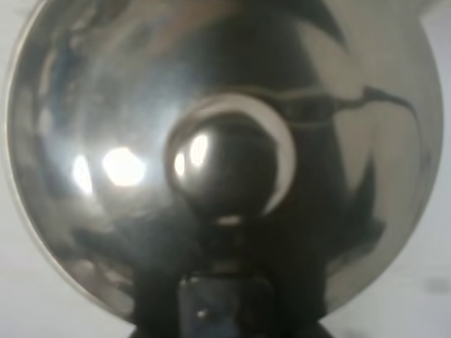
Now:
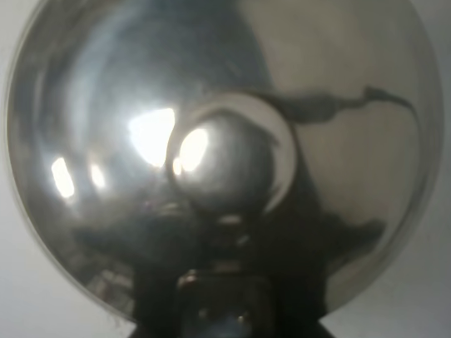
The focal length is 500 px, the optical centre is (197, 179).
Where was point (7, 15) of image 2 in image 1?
out of view
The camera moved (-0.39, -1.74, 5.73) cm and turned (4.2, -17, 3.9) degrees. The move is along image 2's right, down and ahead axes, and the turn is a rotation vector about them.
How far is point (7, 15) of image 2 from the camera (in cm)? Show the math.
Match in image 1: out of view, so can't triangulate
Depth by eye ≈ 16.0 cm
